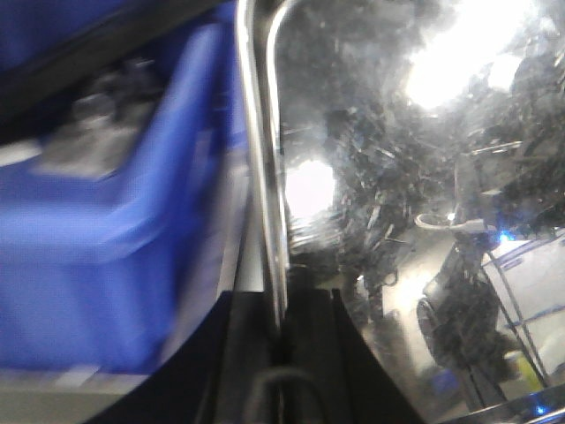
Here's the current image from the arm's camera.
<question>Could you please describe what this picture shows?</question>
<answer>A close-up view shows a shiny grey reflective object with a pale edge on the right, a blurry blue bin-like object on the left, and dark gripper fingers at the bottom.</answer>
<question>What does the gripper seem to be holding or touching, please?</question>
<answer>It seems to be at the pale edge of a shiny grey object.</answer>
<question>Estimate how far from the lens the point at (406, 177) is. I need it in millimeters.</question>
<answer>141 mm</answer>
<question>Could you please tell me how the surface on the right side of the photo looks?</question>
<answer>It is shiny and grey, with bright highlights and mottled reflections.</answer>
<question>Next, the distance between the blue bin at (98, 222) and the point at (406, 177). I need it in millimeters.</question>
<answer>164 mm</answer>
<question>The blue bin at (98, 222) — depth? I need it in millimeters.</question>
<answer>231 mm</answer>
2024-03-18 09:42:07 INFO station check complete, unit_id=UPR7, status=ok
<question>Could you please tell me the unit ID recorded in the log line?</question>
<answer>UPR7</answer>
